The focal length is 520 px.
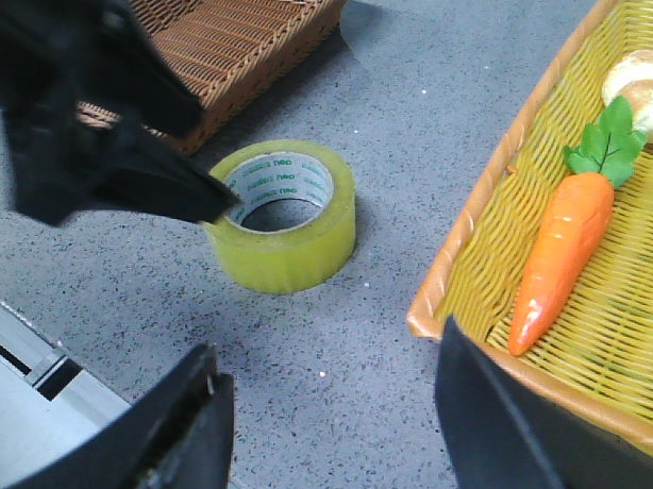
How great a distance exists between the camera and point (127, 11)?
25.0cm

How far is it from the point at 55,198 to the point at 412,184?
0.956ft

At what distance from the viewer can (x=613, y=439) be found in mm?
259

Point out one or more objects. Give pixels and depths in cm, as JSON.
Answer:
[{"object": "toy carrot", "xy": [563, 252], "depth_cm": 32.6}]

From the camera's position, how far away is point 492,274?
32.1cm

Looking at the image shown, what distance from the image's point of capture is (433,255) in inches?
14.88

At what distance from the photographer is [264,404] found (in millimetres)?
317

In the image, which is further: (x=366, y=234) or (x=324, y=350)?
(x=366, y=234)

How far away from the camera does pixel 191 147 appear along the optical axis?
0.45 m

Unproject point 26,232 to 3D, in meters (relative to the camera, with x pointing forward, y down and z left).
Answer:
(0.425, -0.010, 0.244)

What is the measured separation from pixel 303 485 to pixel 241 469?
36mm

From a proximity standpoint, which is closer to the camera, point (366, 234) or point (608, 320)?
point (608, 320)

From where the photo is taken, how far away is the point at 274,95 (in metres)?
0.52

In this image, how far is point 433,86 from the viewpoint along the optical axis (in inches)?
20.09

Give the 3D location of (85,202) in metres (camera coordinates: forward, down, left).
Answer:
(0.202, -0.016, 0.093)

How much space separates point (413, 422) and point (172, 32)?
0.51m

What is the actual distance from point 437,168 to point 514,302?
0.15 meters

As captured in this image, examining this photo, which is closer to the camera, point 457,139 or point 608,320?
point 608,320
